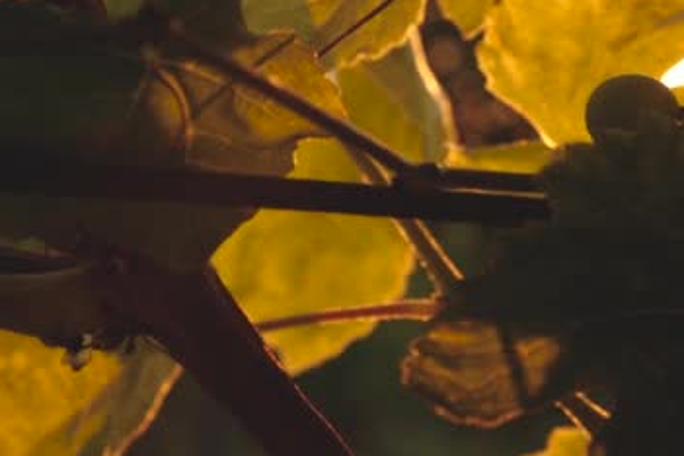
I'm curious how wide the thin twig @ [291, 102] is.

3 millimetres

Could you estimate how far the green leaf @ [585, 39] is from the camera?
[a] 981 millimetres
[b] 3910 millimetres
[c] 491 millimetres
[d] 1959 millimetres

[c]

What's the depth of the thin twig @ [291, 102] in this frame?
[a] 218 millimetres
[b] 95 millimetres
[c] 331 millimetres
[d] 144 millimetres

[c]

